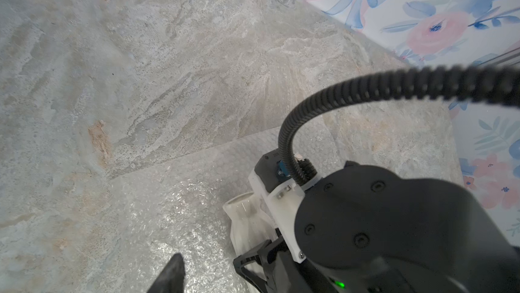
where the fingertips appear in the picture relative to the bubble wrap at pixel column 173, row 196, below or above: below
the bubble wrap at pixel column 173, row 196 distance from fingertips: 8in
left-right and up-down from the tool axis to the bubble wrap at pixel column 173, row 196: left 3in and down 4in
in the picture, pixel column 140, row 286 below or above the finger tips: below
